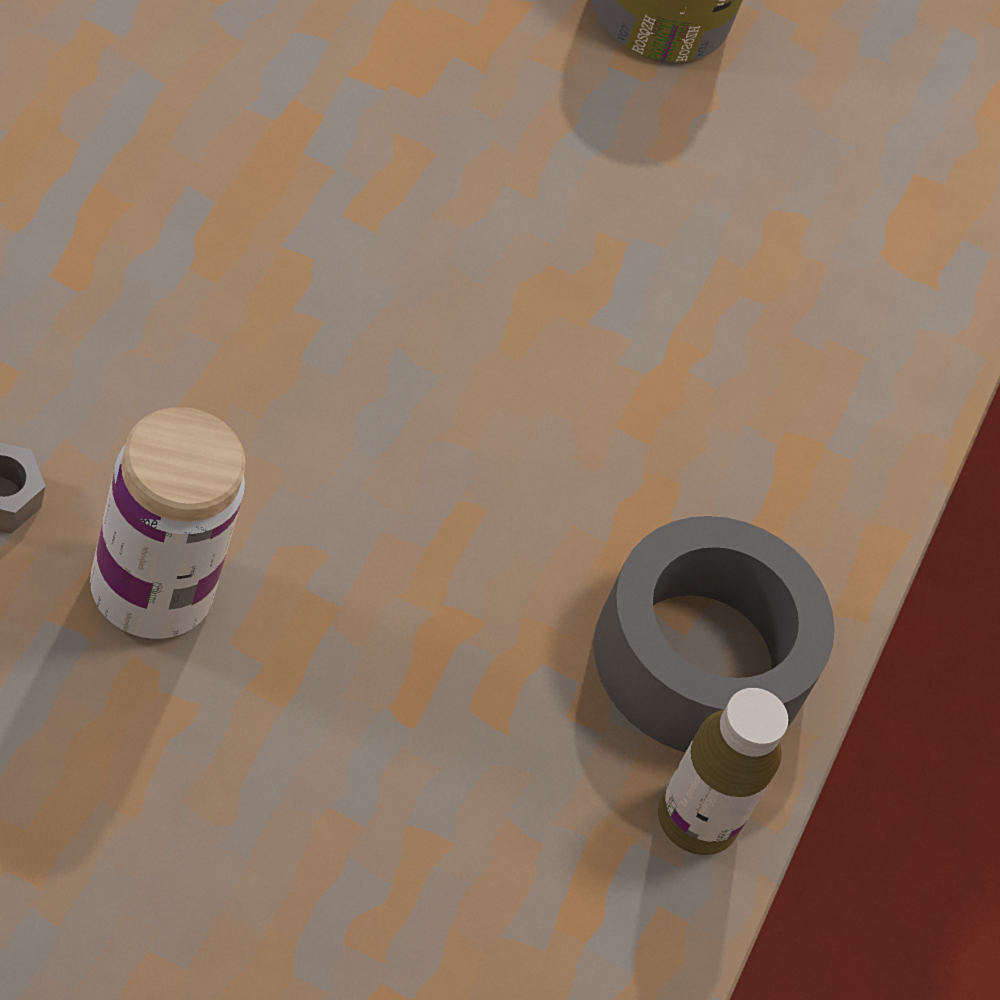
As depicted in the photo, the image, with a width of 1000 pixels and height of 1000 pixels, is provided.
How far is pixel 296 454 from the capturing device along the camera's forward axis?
1.744 meters

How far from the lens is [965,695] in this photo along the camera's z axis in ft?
8.539

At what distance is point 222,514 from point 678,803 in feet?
0.875

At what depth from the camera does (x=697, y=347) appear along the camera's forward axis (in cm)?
183.9

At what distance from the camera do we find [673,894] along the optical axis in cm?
165.3

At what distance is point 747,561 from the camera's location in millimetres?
1717

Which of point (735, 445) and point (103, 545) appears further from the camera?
point (735, 445)

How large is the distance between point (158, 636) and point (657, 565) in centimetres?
25.3

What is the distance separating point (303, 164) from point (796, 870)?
0.851 m

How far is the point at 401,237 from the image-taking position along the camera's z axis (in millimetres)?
1835

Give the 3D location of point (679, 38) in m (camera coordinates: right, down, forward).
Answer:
(0.102, -0.263, 1.922)

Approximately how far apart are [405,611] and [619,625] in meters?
0.112

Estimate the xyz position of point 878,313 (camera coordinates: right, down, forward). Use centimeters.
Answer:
(21.1, -10.4, 188.0)

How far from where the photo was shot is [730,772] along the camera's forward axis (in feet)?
5.263

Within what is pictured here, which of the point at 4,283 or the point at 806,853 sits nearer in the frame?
the point at 4,283

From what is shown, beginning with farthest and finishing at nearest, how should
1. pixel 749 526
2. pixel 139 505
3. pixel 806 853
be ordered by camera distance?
pixel 806 853 → pixel 749 526 → pixel 139 505

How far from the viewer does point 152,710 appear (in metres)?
1.645
